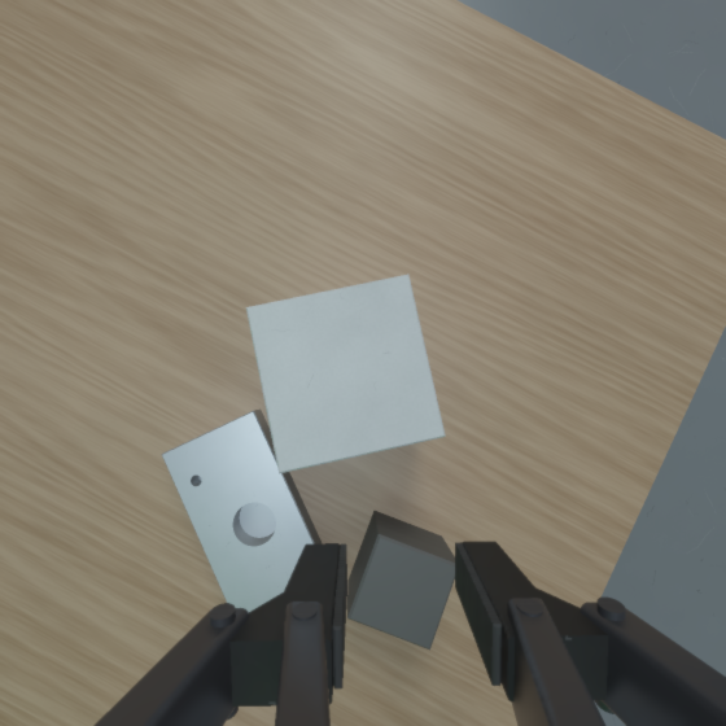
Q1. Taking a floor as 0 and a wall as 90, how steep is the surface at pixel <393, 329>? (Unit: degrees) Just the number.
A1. 0

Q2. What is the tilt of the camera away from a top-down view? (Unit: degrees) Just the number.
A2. 4

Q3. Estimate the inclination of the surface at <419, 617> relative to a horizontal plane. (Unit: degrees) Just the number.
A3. 0

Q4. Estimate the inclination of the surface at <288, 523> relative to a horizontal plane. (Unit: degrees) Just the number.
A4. 0

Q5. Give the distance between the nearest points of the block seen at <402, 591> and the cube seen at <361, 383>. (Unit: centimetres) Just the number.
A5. 3

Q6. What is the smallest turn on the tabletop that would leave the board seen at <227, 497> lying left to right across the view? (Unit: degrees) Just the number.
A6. 65

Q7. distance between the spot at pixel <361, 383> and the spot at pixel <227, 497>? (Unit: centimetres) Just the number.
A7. 8

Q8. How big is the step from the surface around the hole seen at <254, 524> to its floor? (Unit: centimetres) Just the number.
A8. 1

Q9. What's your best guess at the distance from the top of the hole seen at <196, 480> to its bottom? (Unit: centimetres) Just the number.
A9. 1

